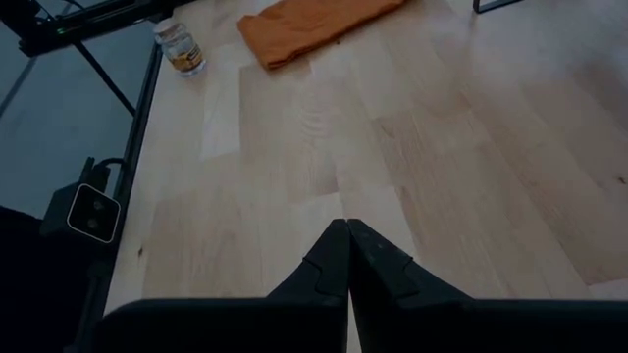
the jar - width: 3.9 centimeters
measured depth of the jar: 38.6 centimeters
